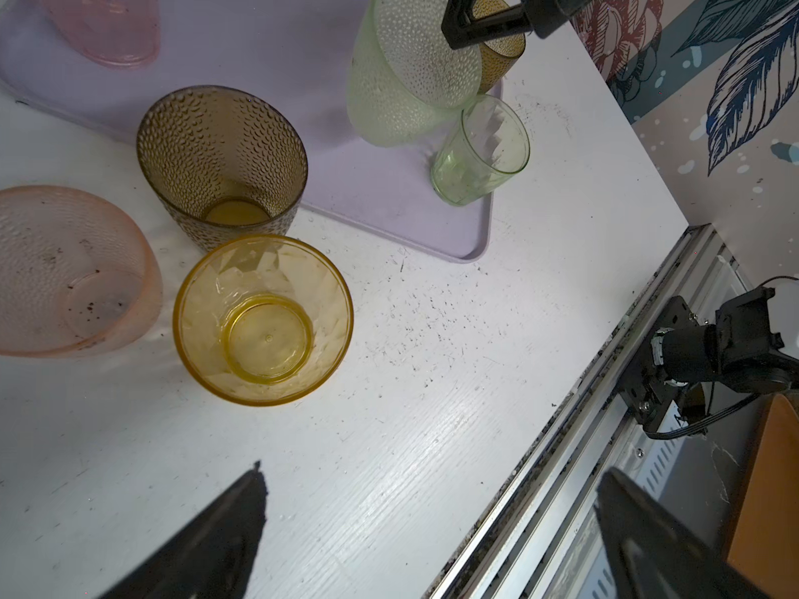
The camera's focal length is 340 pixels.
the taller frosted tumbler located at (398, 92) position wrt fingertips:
left 17 millimeters, up 97 millimeters, forward 166 millimeters
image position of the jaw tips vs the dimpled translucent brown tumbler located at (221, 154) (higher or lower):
lower
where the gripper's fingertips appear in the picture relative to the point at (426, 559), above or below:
above
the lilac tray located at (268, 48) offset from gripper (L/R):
left 143 millimeters
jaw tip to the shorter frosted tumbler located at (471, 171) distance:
251 millimeters
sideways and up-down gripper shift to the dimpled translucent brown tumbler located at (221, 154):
left 135 millimeters, up 64 millimeters
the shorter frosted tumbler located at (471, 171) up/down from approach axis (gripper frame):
up 44 millimeters
